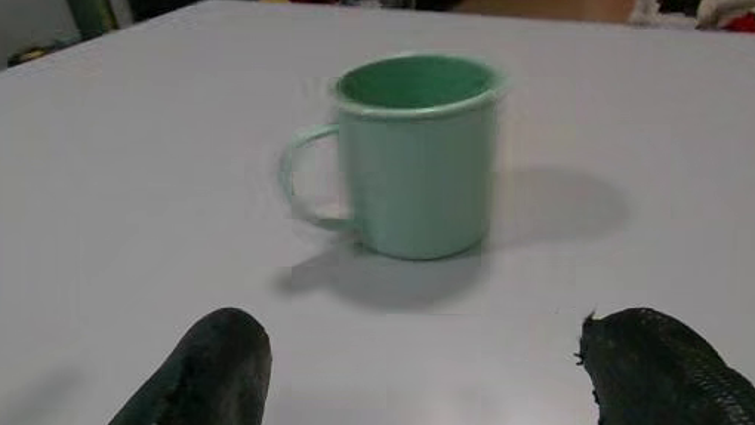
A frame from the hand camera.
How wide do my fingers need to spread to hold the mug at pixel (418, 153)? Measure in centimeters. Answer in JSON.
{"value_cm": 9.8}
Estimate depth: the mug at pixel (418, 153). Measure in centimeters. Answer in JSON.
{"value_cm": 26.4}
